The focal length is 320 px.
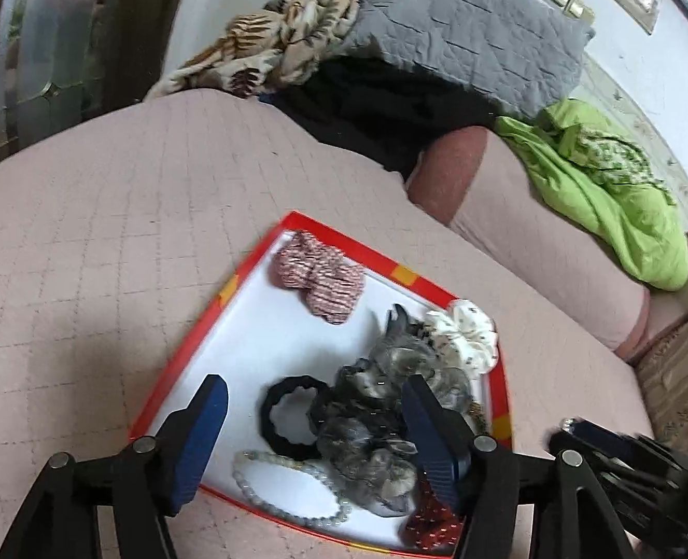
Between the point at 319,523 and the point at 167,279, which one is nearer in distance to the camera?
the point at 319,523

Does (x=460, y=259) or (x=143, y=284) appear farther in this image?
(x=460, y=259)

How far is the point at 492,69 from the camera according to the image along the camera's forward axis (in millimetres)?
544

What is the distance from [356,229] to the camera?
0.41 metres

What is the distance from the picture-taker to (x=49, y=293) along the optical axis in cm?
16.3

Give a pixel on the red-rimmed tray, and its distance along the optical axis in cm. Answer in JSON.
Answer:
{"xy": [502, 395], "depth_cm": 27.1}

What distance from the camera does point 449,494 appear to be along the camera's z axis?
0.207 ft

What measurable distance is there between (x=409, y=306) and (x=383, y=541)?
23.1cm

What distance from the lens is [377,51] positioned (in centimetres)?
55.9

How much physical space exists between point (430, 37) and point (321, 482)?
0.78 meters

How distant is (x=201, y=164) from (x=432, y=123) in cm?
44.4

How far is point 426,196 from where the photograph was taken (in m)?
0.61

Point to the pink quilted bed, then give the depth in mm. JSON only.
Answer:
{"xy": [85, 261], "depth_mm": 200}

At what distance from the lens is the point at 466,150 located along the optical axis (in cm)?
56.7

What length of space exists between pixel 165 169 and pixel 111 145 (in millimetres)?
115

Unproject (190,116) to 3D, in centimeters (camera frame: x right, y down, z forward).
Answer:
(-26.4, -29.5, 46.5)

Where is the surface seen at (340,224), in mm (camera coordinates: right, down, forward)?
(-4, -70, 403)

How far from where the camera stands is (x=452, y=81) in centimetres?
58.0

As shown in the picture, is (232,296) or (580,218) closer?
(232,296)
